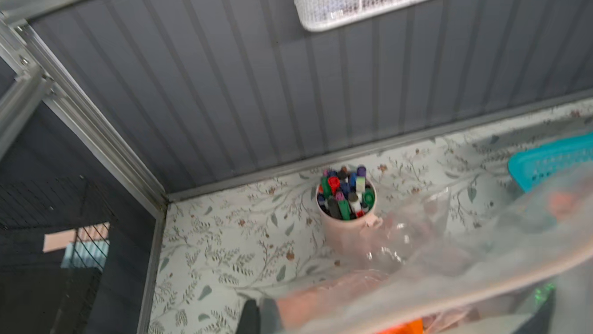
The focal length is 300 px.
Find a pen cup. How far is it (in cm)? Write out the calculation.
Location: (342, 232)
Edge pixels: (322, 222), (381, 220)
Size in pixels = sqrt((381 - 322)**2 + (222 - 220)**2) = 59 px
Physical size ~ 9.1 cm
Distance from the camera = focal length * physical size / size in pixels = 300 * 9.1 / 59 = 46.3 cm
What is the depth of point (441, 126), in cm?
65.8
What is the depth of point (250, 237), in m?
0.60
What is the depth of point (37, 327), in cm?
28.1
